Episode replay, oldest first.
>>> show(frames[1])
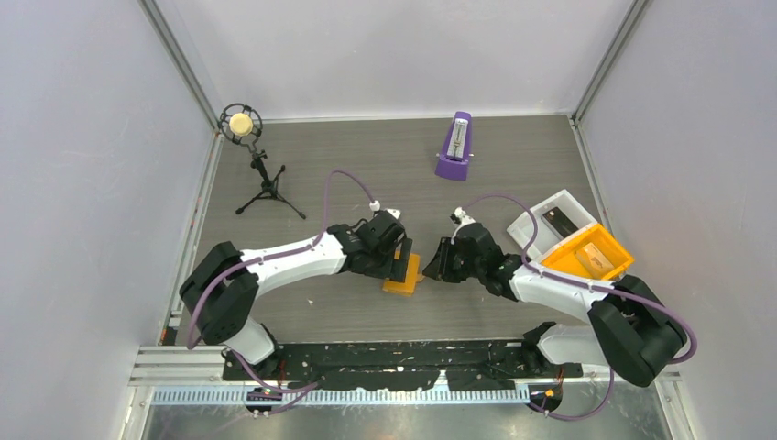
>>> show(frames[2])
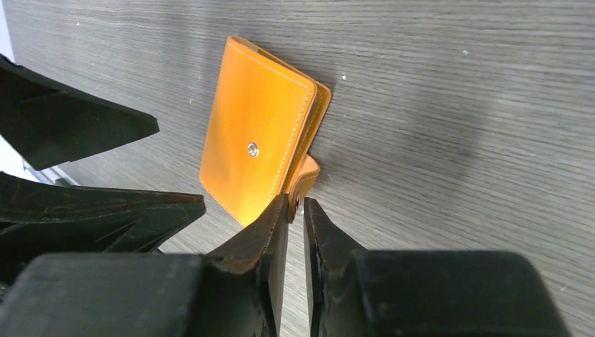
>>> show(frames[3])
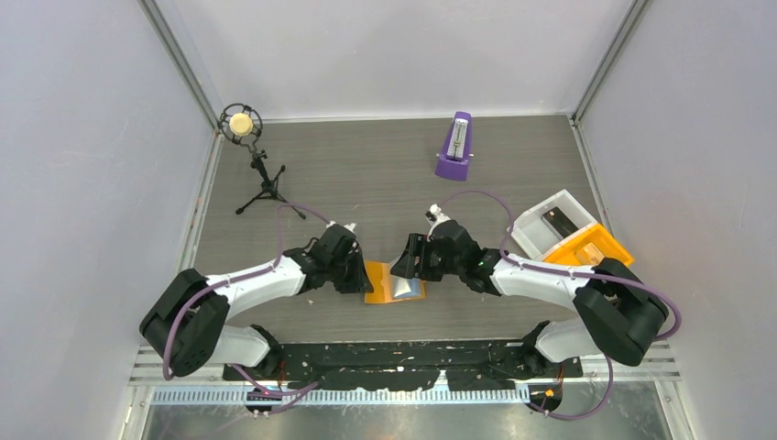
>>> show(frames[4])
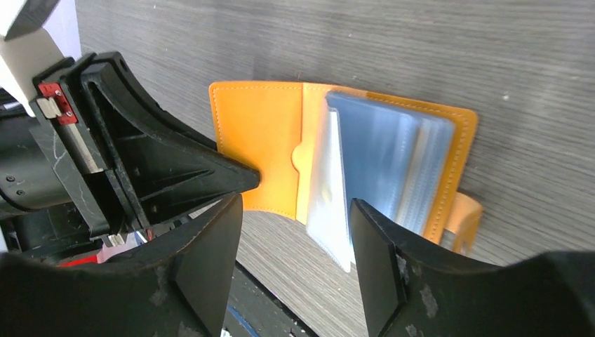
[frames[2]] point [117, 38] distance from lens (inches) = 11.1
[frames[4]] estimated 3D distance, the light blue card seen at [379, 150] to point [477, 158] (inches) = 1.8
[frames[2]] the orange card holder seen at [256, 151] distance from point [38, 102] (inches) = 4.8
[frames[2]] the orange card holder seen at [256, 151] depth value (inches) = 7.0
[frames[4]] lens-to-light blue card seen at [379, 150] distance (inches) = 6.2
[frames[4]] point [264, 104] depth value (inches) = 7.5
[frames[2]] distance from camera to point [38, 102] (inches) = 6.5
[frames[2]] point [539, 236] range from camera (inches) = 4.8
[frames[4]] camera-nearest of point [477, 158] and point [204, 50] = point [477, 158]
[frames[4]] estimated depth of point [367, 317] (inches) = 4.3
